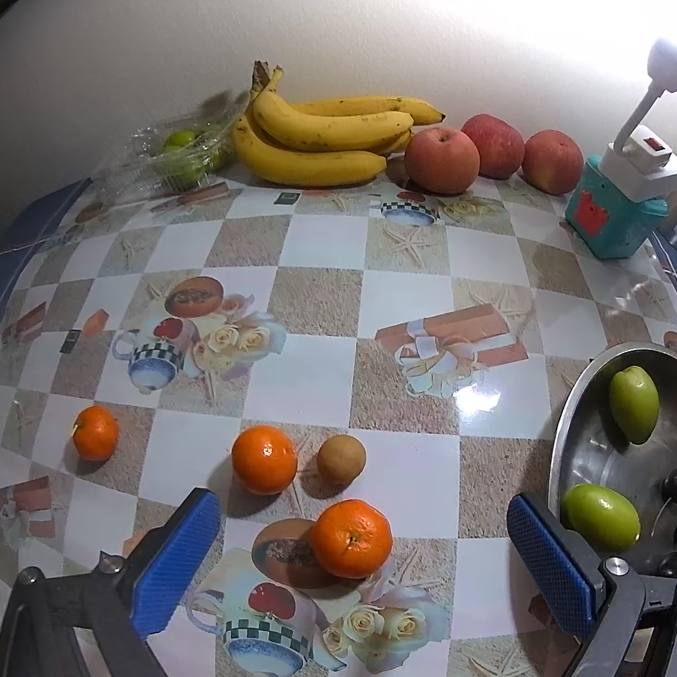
[request] Say the depth of the small brown fruit.
[reply] 0.176 metres
[request] Please work out how wide the small brown fruit is.
[reply] 0.028 metres
[request] So how far away from us is the teal box in this picture?
[reply] 0.225 metres
